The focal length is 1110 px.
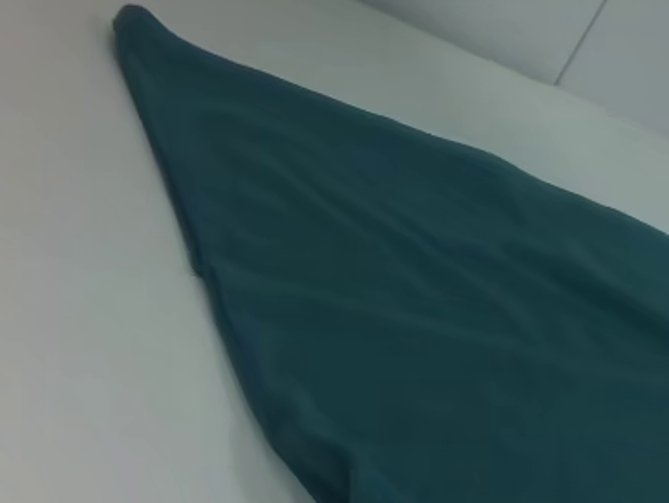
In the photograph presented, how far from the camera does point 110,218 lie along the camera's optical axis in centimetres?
40.4

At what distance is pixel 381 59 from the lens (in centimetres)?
82.4

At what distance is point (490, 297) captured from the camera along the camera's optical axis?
1.685 feet

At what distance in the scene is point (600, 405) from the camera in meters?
0.468

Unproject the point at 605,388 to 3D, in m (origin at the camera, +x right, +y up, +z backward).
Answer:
(0.120, -0.060, -0.486)

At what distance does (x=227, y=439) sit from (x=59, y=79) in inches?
9.24

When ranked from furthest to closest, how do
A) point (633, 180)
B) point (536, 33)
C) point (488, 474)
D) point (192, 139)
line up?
point (536, 33) → point (633, 180) → point (192, 139) → point (488, 474)

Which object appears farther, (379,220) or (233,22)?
(233,22)

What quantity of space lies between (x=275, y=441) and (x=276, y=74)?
0.371 meters

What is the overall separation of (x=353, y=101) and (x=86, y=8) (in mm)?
172

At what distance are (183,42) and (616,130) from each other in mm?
549

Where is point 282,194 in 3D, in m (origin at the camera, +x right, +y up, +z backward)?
(-0.023, 0.025, -0.500)

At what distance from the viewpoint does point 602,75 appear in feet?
3.524

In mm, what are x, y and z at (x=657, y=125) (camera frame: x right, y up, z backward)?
(321, 125, -1118)

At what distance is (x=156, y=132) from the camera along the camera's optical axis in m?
0.484

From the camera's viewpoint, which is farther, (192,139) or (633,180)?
(633,180)

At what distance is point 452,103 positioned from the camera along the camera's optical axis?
0.813 m

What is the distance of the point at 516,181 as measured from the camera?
691mm

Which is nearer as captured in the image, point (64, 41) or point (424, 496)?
point (424, 496)

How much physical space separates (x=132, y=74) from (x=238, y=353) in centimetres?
21.7

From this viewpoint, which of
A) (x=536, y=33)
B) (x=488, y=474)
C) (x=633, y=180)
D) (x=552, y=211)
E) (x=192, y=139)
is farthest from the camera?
(x=536, y=33)

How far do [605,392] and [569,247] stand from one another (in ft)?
0.540

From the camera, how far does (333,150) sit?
23.14 inches
